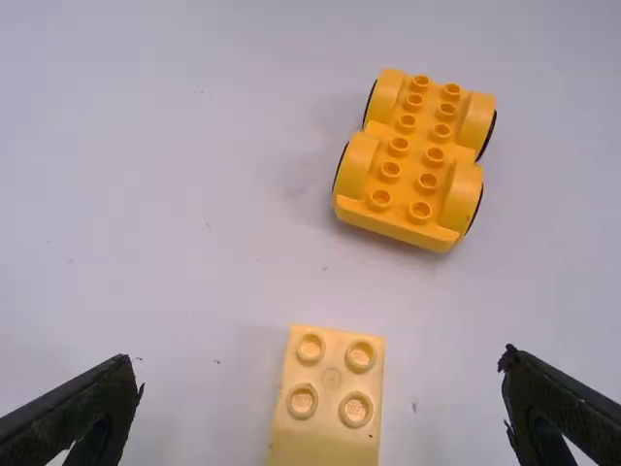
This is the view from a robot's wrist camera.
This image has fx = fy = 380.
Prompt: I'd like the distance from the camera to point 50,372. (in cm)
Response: ~13.4 centimetres

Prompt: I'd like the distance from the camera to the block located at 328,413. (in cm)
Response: ~11.0 centimetres

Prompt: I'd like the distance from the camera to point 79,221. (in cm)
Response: ~16.8 centimetres

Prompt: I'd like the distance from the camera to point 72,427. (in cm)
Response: ~7.1 centimetres

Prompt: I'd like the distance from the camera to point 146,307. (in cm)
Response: ~14.9 centimetres

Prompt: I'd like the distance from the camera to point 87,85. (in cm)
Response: ~21.4 centimetres

